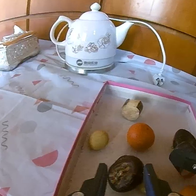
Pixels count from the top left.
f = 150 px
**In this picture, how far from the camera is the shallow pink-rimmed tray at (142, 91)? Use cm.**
29.5 centimeters

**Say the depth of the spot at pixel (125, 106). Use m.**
0.237 meters

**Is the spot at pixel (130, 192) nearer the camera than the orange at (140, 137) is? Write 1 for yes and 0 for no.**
1

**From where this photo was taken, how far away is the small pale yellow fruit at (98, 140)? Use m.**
0.184 meters

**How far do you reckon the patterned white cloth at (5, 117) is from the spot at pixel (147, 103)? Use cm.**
28.7 centimeters

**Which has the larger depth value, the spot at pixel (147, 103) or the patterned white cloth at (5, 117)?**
The spot at pixel (147, 103)

